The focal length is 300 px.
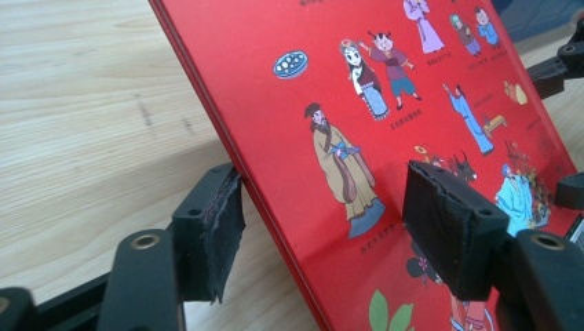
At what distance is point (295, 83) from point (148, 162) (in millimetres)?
115

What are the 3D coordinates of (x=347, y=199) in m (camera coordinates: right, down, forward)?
(0.017, 0.011, 0.094)

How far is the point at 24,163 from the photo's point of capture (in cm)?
15.6

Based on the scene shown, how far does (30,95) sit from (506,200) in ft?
0.890

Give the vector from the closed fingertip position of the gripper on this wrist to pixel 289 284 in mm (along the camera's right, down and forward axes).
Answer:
(-11, 51, 33)

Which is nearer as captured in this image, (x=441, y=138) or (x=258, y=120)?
(x=258, y=120)

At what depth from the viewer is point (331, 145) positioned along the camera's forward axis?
95 mm

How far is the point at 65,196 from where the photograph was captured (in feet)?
0.494

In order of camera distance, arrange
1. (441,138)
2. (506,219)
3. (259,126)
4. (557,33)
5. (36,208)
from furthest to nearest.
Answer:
(557,33) > (36,208) > (441,138) > (259,126) > (506,219)

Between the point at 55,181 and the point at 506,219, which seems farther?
the point at 55,181

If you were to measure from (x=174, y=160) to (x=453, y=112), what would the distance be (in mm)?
148

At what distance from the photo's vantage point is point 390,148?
10.6cm

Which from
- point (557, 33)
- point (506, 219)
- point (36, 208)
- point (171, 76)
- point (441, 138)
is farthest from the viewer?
point (557, 33)

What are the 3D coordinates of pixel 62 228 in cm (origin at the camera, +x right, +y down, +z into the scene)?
(-11.0, 3.0, 14.2)

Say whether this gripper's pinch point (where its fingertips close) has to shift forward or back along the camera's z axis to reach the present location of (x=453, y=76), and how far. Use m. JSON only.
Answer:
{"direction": "forward", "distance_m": 0.026}

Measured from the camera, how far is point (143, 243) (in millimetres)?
64

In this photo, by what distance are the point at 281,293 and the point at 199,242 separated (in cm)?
9.0

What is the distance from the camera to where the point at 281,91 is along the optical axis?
3.57 inches

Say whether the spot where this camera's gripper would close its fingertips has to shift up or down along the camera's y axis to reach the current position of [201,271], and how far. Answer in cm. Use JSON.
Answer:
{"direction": "down", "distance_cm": 1.7}

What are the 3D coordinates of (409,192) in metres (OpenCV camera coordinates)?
(0.037, 0.008, 0.094)

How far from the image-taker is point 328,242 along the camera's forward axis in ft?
0.289

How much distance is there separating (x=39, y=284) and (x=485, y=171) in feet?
0.670

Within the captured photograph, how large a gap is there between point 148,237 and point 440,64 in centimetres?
13.8

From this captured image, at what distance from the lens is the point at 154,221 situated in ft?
0.498

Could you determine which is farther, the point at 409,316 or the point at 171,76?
the point at 171,76

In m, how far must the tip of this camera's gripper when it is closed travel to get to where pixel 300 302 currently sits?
0.065

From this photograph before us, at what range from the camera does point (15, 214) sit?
0.142 m
